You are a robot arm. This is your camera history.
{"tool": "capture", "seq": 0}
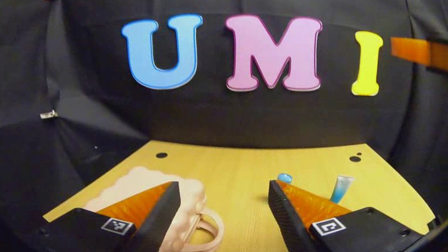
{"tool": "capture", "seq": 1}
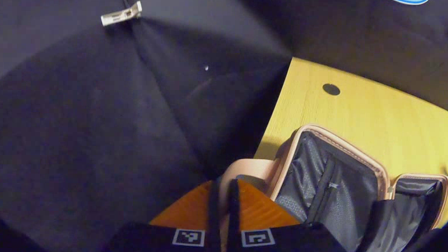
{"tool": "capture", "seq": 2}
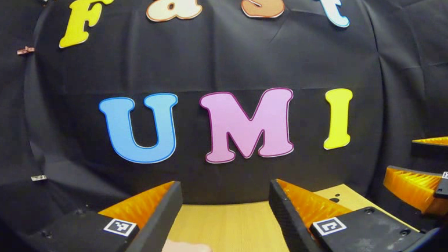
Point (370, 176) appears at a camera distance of 914 mm.
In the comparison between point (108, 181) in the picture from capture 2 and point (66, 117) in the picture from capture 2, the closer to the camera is point (66, 117) in the picture from capture 2.
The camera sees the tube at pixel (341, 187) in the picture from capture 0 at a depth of 407 mm.
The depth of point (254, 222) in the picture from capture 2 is 737 mm.
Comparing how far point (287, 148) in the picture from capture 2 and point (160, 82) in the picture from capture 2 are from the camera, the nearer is point (160, 82) in the picture from capture 2.
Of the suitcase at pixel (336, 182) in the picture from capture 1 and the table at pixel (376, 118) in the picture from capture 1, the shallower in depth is the suitcase.
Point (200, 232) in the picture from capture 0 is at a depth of 389 mm.
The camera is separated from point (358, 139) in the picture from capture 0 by 774 mm.
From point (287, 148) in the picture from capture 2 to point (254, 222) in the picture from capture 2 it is 417 mm.
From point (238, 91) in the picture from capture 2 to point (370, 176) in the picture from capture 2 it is 1093 mm.
